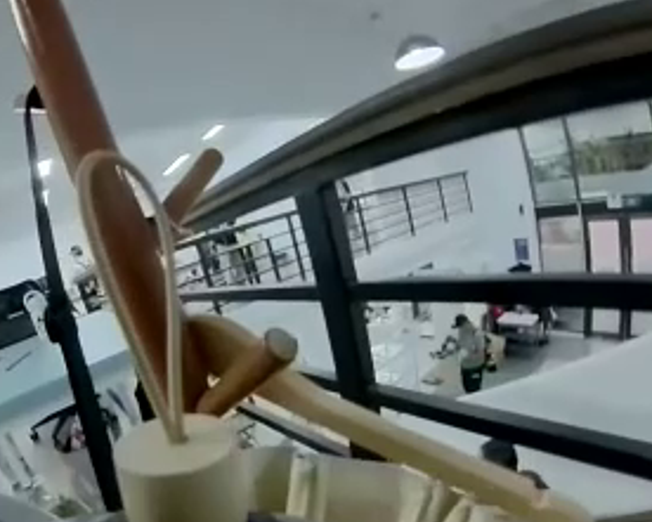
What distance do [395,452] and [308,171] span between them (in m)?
0.405

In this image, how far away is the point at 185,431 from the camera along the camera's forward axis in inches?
3.04

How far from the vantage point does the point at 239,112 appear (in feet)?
11.735

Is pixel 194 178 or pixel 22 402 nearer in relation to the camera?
pixel 194 178

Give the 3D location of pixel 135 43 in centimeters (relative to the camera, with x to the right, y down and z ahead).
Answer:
(-145.2, -196.4, 266.1)

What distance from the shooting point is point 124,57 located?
263.9 cm

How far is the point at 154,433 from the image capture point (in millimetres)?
76

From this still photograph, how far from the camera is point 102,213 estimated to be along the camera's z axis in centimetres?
13.6

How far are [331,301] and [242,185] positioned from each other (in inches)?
9.86

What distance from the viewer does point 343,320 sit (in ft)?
1.908

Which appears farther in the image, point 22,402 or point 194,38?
point 194,38

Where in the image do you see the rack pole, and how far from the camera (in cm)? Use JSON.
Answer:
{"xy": [55, 24], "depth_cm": 15.6}

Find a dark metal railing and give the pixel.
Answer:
(572,298)

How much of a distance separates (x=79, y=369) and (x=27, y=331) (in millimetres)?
1696

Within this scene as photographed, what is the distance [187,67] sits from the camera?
3049 millimetres

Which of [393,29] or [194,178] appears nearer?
[194,178]

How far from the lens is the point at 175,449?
7.1 centimetres

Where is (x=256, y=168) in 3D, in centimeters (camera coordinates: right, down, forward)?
(-10.8, -15.3, 59.0)

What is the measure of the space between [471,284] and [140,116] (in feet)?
10.977
